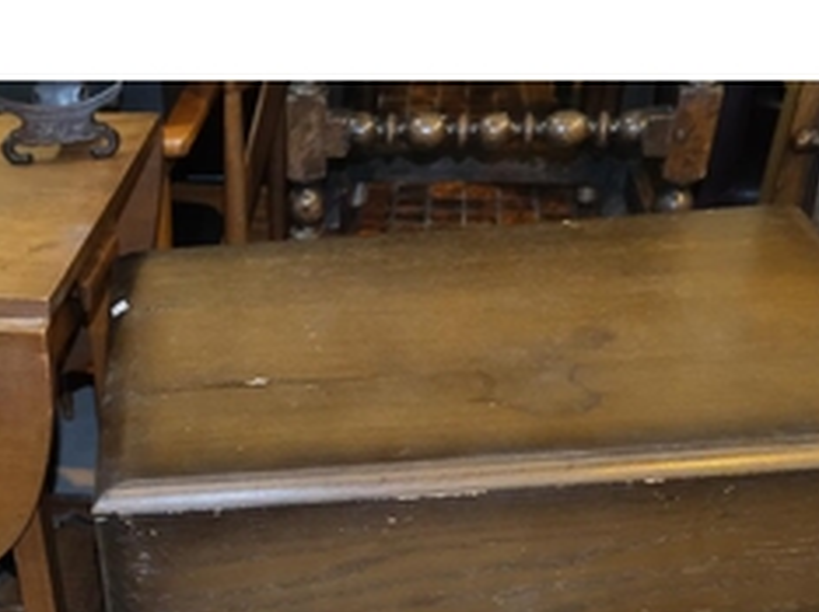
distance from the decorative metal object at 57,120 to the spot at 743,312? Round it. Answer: 0.6 m
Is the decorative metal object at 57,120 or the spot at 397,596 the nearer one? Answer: the spot at 397,596
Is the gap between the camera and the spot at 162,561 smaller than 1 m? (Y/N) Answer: N
